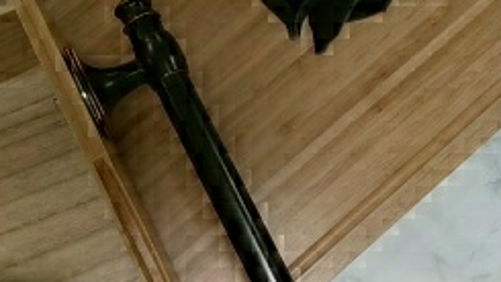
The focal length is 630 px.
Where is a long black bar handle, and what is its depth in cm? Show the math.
Pixel: (160, 60)
Endpoints: (216, 210), (248, 193)
Size in the image = √((248 - 216)² + (210 - 193)²) = 36 px
Physical size ≈ 2.1 cm
Distance from the camera = focal length × physical size / size in the image = 630 × 2.1 / 36 = 36.8 cm
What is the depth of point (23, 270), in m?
0.409
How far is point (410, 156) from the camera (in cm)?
42.9
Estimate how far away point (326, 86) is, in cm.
43.9
